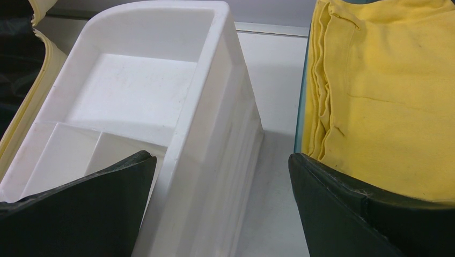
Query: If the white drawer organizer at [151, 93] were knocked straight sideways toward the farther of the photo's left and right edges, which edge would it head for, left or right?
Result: right
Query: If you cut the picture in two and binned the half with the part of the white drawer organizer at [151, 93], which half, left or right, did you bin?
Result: left
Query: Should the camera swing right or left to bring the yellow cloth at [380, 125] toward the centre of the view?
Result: right
